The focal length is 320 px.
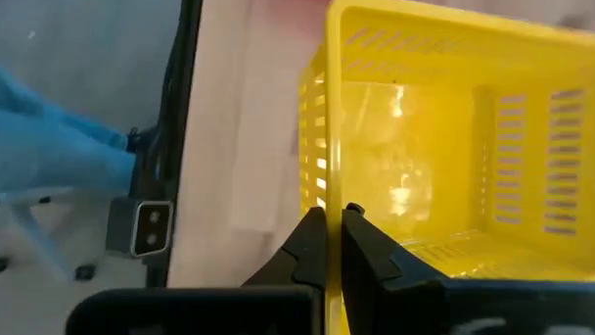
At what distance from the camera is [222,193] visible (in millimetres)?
288

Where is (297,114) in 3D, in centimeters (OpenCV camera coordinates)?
(0.0, -4.8, 28.5)

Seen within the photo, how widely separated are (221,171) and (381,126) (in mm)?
156

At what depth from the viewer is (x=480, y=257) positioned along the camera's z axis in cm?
18.6

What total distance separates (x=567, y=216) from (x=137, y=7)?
1.098 m

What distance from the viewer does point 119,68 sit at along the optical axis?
36.12 inches

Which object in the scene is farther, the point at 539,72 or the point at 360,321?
the point at 539,72

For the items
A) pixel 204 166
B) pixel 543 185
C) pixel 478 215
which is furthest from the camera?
pixel 204 166

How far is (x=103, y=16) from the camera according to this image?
0.947m

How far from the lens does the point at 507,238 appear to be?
20.6 cm

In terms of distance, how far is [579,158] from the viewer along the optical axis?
171 millimetres

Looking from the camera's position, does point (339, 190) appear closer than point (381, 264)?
No

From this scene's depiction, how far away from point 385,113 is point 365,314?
0.481ft

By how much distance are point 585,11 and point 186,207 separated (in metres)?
0.376

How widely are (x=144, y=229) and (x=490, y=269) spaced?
240 mm

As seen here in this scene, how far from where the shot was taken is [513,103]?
0.670ft

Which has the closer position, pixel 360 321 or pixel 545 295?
pixel 545 295

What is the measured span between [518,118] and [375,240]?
0.589 ft

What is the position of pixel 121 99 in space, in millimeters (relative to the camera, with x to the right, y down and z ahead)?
(-499, -193, 898)

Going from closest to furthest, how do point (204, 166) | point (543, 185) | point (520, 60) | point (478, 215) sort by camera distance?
point (520, 60) → point (543, 185) → point (478, 215) → point (204, 166)

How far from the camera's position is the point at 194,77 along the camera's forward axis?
30.4cm

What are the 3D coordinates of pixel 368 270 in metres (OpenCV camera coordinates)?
(0.015, 0.022, 0.067)

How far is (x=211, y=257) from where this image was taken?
284 mm
